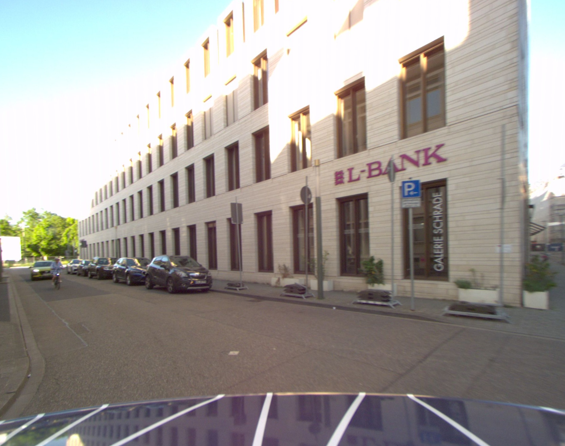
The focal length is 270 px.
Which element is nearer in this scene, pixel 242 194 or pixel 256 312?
pixel 256 312

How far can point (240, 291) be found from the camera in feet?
37.7

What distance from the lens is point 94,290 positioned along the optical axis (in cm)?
1360

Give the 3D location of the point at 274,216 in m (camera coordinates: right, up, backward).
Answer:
(-0.42, 0.27, -12.95)

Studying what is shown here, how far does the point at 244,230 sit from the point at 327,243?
525cm

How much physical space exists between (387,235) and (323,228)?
252 centimetres

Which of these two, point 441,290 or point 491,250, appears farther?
point 441,290

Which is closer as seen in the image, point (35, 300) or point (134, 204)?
point (35, 300)

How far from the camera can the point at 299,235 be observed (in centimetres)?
1274

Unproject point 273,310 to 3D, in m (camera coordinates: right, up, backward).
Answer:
(-0.30, -2.70, -8.15)

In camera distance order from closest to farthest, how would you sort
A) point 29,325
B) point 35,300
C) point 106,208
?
point 29,325, point 35,300, point 106,208

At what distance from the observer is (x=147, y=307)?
8588 millimetres

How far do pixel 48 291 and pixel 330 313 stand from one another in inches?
597

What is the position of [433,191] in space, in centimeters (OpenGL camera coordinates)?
(452, 91, -865)

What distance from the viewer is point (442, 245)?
8477 mm

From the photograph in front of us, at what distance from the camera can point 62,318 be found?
24.2ft

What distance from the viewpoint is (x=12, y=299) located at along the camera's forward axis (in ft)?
37.4

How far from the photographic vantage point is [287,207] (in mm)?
12417

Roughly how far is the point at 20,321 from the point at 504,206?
12.6 m

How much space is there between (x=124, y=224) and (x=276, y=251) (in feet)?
76.5

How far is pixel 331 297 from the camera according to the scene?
9.82 meters

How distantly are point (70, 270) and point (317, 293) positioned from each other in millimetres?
29561

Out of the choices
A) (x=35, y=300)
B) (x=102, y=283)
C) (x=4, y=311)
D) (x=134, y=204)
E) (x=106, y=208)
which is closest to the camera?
(x=4, y=311)
